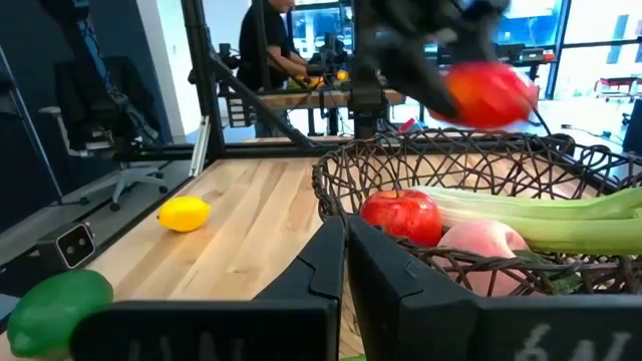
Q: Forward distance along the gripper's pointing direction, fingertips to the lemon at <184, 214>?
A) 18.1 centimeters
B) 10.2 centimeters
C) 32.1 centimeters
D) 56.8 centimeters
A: C) 32.1 centimeters
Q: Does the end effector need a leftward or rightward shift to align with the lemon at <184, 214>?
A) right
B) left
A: B) left
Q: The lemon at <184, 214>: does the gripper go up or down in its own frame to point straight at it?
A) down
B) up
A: A) down
